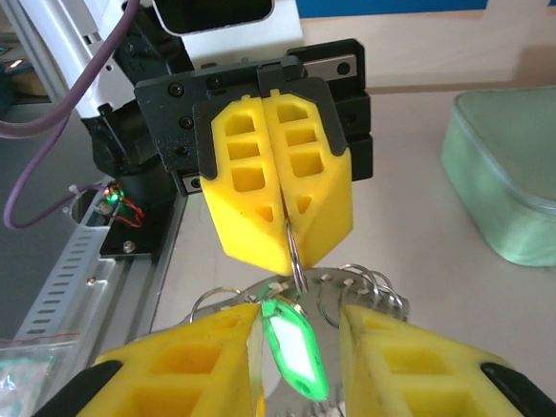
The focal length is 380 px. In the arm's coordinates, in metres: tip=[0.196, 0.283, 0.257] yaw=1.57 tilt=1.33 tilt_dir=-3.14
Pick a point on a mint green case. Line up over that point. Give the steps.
Mint green case: at (523, 155)
Where the gripper would land: (303, 364)
Error right in the picture ≈ 0.233 m
Error up in the picture ≈ 0.277 m
Picture right, in the arm's axes = (cos(yaw), sin(yaw)) = (cos(1.57), sin(1.57)) = (0.001, 1.000)
Picture up, in the arm's axes = (-sin(yaw), cos(yaw)) = (-1.000, 0.001)
Move = error right × picture right + error up × picture up = 0.233 × (0.001, 1.000) + 0.277 × (-1.000, 0.001) = (-0.277, 0.233) m
New position = tip + move = (0.196, 0.283) + (-0.277, 0.233) = (-0.081, 0.516) m
Distance to move = √((-0.277)² + 0.233²) = 0.362 m
Lined up before moving (within 0.02 m)? 0.362 ≥ 0.02, so no
